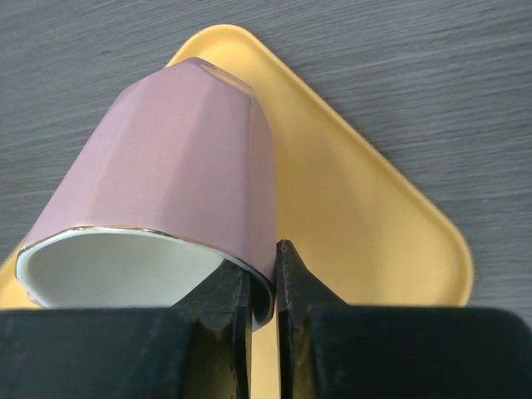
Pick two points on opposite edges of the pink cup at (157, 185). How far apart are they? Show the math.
Physical size ≈ 6.9 cm
Edges: (64, 177), (273, 197)
Apparent size = sqrt((273 - 64)^2 + (197 - 177)^2) = 210 px
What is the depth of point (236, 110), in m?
0.14
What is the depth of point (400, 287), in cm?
18.7
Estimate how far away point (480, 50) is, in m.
0.18
